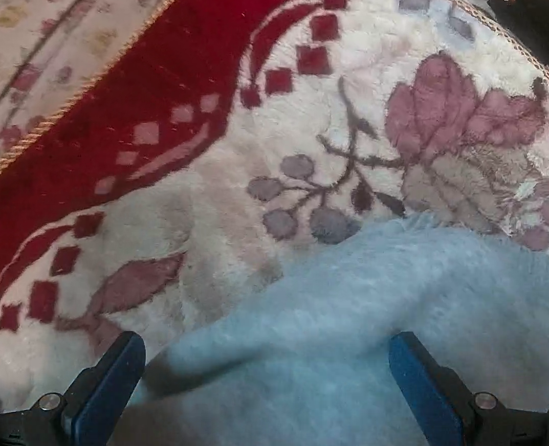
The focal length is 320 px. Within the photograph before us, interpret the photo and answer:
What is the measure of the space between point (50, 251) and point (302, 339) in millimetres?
170

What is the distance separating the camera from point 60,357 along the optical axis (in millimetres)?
130

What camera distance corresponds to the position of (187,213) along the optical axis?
0.616ft

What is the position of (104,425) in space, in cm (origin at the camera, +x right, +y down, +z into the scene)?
(-4.9, 5.8, 6.7)

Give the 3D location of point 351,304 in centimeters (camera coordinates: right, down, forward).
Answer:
(2.8, 2.9, 10.9)

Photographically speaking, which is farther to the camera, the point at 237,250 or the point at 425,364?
the point at 237,250

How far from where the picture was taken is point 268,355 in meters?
0.108

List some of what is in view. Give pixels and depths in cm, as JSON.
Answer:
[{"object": "red floral blanket", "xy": [321, 106], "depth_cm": 22.7}, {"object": "grey pants", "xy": [321, 387], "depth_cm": 10.2}]

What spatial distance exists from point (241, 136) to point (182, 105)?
0.196ft

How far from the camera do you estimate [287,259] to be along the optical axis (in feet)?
0.572

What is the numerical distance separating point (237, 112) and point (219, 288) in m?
0.147

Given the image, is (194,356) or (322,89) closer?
(194,356)

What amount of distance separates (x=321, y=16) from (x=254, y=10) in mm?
57

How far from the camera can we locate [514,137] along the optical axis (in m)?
0.178

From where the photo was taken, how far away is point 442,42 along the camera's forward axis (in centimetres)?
19.1

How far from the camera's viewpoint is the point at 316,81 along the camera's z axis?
22.3 centimetres

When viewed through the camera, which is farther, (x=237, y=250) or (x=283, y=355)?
(x=237, y=250)

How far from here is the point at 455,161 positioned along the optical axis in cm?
20.2
